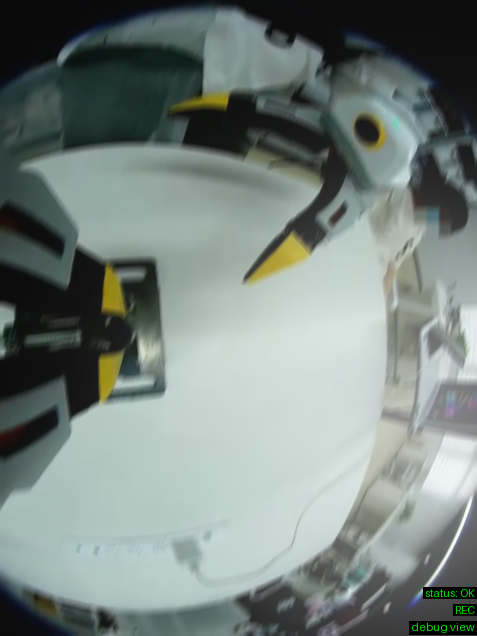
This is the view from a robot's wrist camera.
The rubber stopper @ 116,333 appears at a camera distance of 5 inches.
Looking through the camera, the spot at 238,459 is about 9 inches away.
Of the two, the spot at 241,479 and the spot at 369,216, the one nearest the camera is the spot at 241,479.
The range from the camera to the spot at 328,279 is 12 inches.
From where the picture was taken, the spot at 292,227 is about 5 inches away.
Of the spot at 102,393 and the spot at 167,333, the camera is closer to the spot at 102,393.
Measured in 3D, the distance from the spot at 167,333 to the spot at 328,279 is 10 inches.
